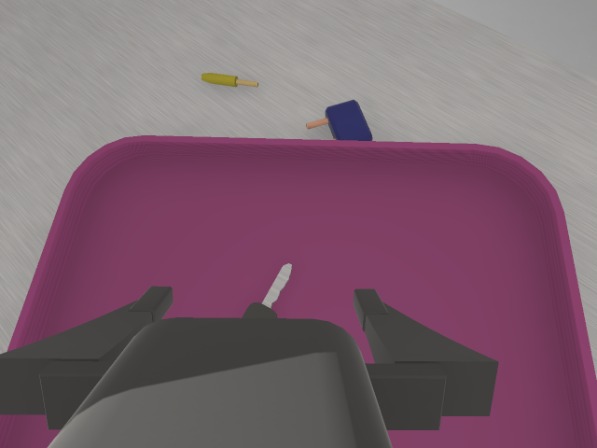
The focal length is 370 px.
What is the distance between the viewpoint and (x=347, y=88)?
28.5 cm

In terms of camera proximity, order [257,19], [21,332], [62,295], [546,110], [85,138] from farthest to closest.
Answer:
1. [257,19]
2. [85,138]
3. [546,110]
4. [62,295]
5. [21,332]

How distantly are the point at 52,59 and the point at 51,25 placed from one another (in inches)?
1.71

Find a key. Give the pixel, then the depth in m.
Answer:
(270,297), 0.224 m

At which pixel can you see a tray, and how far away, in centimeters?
[338, 235], 23.7 centimeters

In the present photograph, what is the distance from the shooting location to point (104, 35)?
1.079 ft

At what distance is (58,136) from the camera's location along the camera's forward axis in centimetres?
29.0

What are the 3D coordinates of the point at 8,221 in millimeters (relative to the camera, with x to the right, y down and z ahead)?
(-210, -2, 265)

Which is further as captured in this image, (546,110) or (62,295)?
(546,110)

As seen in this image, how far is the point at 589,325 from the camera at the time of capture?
0.21 m

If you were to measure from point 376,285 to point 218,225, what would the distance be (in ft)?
0.36

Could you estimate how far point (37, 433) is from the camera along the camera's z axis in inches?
8.19

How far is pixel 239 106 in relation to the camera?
28.6 centimetres

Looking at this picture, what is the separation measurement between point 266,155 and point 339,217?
69 mm

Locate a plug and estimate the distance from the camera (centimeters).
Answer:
(345, 122), 25.7 centimeters

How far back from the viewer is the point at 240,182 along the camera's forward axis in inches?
10.15

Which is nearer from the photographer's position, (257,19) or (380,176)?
(380,176)

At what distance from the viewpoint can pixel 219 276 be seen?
0.766 feet

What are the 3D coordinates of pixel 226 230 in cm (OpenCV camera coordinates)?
(-4.8, 0.4, 24.5)

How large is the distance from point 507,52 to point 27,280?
1.272 feet
